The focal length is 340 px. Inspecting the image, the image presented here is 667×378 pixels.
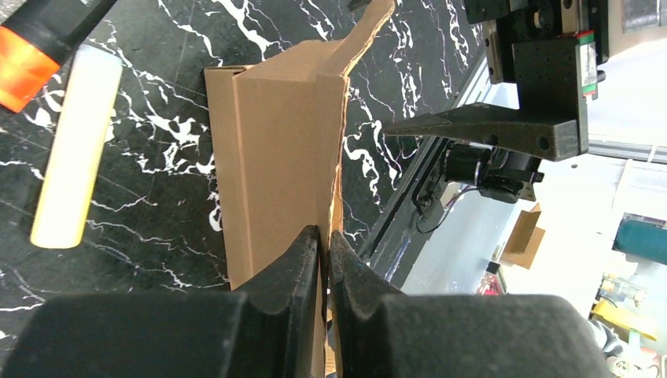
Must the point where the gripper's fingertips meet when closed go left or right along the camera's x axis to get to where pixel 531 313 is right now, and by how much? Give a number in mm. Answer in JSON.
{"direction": "right", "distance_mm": 22}

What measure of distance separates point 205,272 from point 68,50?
0.185 meters

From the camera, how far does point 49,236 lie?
192 millimetres

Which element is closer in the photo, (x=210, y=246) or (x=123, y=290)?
(x=123, y=290)

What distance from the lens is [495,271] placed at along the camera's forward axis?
91.1cm

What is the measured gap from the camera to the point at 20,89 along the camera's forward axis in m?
0.171

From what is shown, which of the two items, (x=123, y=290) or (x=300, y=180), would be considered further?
(x=123, y=290)

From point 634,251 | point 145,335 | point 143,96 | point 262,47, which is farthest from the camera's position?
point 634,251

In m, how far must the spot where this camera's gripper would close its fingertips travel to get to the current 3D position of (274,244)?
0.069

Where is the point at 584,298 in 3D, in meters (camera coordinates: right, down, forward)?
(1.489, 0.616, 1.942)

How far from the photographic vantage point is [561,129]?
17.2 centimetres

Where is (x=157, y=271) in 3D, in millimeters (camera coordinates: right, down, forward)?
(-131, 61, 260)

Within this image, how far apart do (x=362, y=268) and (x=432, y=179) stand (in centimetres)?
47.4

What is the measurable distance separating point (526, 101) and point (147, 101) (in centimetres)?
24.4

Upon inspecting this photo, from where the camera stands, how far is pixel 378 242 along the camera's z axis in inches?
19.32

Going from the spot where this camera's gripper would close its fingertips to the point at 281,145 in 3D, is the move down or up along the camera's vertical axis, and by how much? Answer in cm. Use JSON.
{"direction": "up", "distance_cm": 4.3}

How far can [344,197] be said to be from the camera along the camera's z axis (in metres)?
0.403

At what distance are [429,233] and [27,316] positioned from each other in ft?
1.724

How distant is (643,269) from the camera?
2035 mm

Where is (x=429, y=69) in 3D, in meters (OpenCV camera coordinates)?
(0.141, -0.170, 0.470)

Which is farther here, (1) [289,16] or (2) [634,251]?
(2) [634,251]

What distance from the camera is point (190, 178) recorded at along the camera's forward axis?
0.262 m

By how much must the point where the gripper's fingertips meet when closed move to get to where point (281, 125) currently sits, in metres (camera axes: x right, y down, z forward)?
(-0.022, -0.053, 0.031)

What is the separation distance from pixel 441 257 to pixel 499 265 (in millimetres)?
382

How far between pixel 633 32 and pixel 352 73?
242 millimetres

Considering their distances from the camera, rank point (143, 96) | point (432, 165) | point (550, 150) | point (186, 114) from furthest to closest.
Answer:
point (432, 165), point (186, 114), point (143, 96), point (550, 150)

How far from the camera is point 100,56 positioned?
19.2 cm
